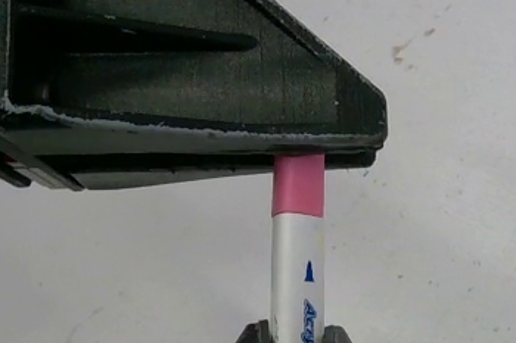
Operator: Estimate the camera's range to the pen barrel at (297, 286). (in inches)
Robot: 5.3 inches
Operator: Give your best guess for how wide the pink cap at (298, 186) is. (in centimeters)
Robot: 1.2 centimeters
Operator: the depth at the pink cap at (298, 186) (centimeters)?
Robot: 13.7 centimeters
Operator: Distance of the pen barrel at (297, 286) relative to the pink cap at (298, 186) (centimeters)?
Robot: 2.4 centimeters
